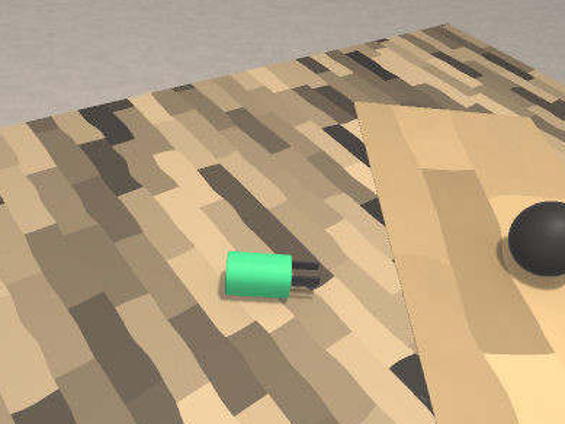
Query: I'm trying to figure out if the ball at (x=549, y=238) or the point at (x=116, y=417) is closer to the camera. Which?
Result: The point at (x=116, y=417)
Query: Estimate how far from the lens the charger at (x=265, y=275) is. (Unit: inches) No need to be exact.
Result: About 12 inches
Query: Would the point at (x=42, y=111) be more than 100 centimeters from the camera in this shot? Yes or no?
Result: Yes
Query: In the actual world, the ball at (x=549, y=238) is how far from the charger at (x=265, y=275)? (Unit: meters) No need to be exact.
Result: About 0.20 meters
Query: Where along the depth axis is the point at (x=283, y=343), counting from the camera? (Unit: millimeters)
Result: About 289 millimeters
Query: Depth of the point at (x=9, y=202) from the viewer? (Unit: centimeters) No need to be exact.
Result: About 36 centimeters
